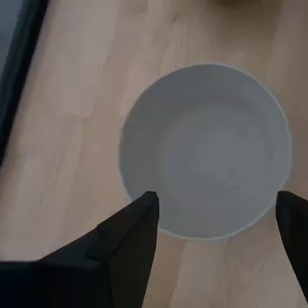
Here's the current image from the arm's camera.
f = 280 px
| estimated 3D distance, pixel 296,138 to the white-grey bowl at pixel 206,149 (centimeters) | 10.0 |
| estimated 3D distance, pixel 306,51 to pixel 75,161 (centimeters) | 32.0 |
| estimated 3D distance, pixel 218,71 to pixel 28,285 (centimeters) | 26.7 |
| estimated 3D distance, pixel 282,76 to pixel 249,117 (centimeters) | 6.2 |
